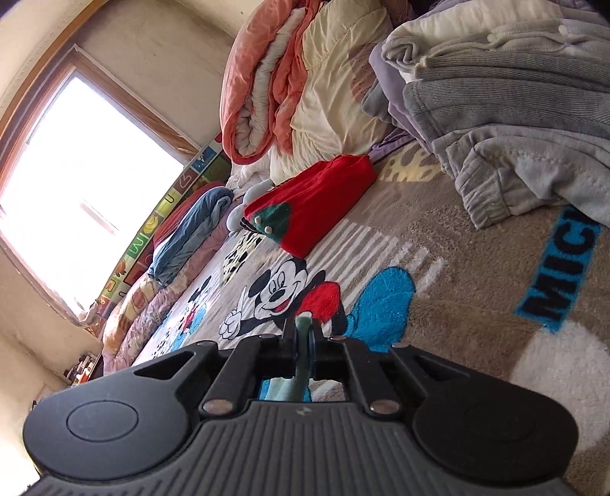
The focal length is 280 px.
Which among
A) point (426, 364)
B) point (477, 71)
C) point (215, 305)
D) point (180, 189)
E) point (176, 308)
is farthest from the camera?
point (180, 189)

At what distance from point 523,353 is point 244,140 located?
0.834 meters

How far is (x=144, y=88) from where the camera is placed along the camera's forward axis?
4.615 feet

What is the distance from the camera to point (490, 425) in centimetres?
4.3

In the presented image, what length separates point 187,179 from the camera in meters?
1.608

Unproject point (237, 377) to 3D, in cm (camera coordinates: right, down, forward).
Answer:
(-1.7, 3.1, 6.9)

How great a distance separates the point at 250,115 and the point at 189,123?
3.480ft

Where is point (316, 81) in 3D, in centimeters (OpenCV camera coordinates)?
(3.1, -38.9, 54.4)

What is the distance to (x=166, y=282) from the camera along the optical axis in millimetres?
1295

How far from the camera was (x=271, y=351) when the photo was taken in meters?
0.095

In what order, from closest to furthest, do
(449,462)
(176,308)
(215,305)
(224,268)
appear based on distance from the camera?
(449,462), (215,305), (224,268), (176,308)

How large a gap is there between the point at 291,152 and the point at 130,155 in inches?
59.22

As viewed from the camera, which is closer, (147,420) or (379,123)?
(147,420)

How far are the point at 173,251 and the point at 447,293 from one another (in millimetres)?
1318

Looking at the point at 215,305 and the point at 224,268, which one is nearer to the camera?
the point at 215,305

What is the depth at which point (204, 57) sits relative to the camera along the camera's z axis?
1456 mm

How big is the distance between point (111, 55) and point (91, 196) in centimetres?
103.1

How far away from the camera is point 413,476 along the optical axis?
0.115 feet

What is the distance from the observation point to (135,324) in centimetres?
132.4

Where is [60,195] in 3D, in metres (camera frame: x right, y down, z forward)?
(-1.755, -0.450, 1.475)

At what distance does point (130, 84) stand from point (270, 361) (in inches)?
81.29

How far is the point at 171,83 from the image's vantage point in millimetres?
1451
